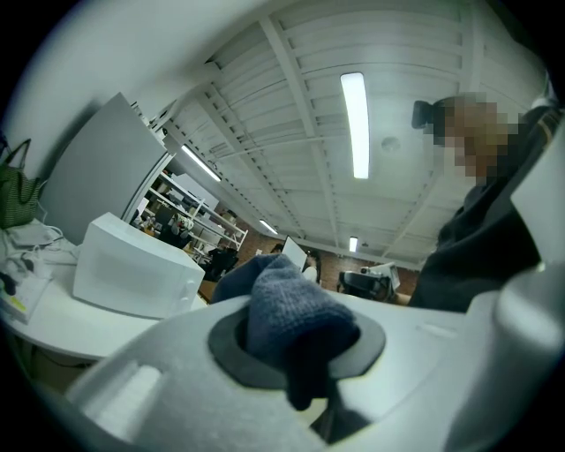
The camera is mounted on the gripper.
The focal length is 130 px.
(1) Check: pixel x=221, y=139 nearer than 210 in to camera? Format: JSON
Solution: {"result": true}
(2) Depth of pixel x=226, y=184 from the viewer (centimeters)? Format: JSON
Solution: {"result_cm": 379.4}
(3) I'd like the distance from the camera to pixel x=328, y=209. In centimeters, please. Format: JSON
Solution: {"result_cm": 291.0}
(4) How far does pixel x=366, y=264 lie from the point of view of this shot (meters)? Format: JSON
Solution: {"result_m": 4.213}
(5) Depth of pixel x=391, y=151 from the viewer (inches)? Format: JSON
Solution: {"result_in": 42.0}
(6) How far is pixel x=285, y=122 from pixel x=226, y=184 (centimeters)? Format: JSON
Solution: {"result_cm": 289.3}
